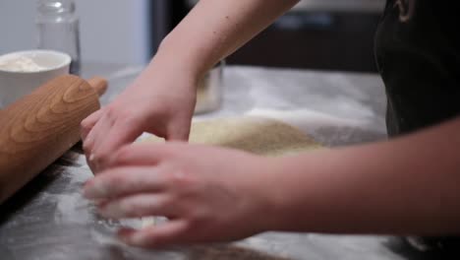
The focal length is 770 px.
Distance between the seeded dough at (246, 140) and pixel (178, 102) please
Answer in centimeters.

~17.4 cm.

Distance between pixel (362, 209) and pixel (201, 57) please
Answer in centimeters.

~26.7 cm.

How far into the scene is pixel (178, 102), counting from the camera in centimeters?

~68.0 cm.

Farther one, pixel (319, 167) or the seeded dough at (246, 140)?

The seeded dough at (246, 140).

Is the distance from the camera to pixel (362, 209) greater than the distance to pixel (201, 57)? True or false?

False.

